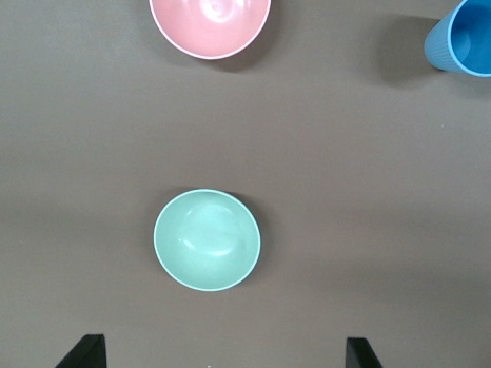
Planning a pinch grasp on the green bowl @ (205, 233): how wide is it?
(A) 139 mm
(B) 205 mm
(A) 139 mm
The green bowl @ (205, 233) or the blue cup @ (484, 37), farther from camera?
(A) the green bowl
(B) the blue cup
(A) the green bowl
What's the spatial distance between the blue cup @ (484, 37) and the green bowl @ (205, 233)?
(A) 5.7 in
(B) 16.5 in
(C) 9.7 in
(B) 16.5 in
